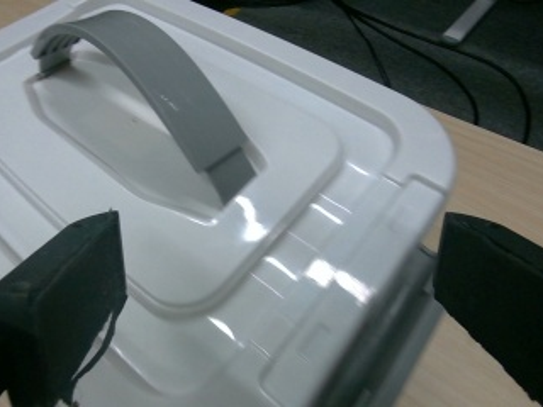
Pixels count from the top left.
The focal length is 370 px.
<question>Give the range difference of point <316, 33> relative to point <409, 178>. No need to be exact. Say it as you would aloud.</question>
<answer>One hundred thirty-five centimetres</answer>
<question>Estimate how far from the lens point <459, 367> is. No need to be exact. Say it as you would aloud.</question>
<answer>Twenty-three centimetres</answer>
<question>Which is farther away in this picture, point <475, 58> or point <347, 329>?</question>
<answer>Point <475, 58></answer>
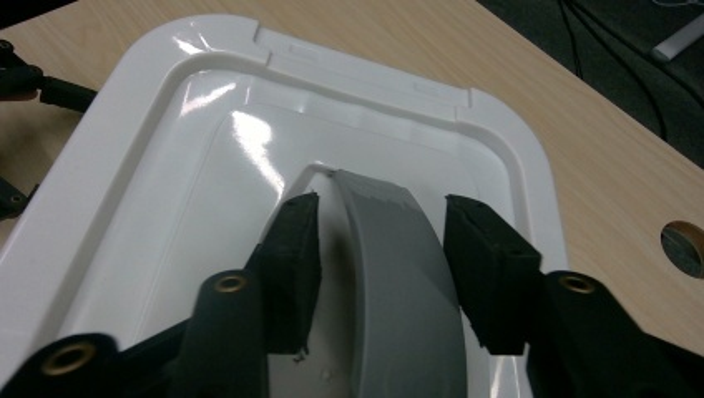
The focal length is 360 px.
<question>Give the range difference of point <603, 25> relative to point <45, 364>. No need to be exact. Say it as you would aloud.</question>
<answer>One hundred thirty centimetres</answer>
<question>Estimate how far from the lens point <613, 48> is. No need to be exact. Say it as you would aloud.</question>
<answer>One hundred thirty centimetres</answer>
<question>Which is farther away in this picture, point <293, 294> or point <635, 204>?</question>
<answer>Point <635, 204></answer>
